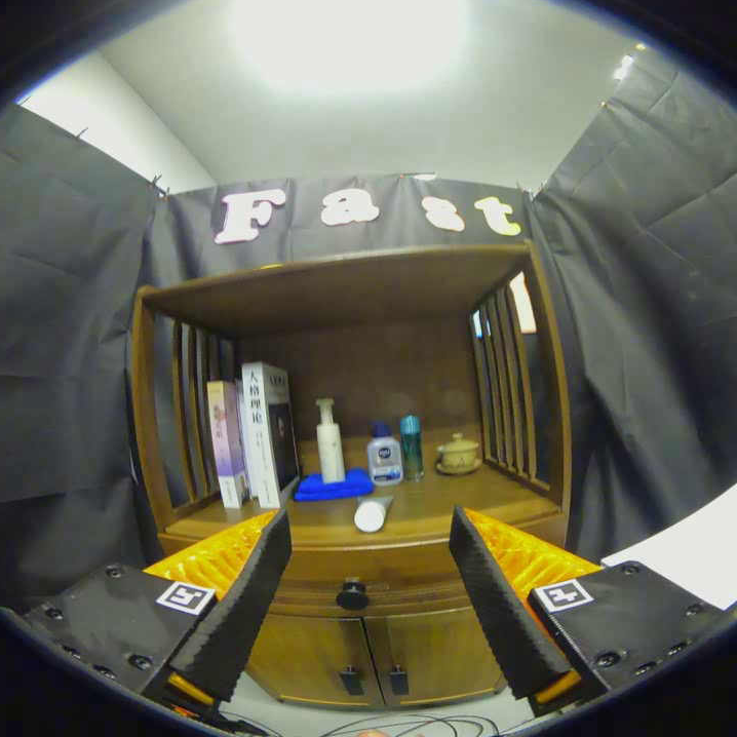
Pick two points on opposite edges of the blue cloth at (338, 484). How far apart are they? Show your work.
Real size ≈ 12.7 cm
Opposite edges: (295, 490), (370, 480)
Size in the image = sqrt((370 - 295)^2 + (490 - 480)^2) = 76 px
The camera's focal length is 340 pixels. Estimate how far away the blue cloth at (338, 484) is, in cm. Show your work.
Distance from the camera = focal length * real size / size in the image = 340 * 12.7 / 76 = 56.8 cm
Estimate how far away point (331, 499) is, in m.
0.520
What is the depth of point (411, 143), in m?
1.311
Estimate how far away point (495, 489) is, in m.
0.480
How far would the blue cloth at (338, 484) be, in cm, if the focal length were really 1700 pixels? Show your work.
Distance from the camera = focal length * real size / size in the image = 1700 * 12.7 / 76 = 284.1 cm
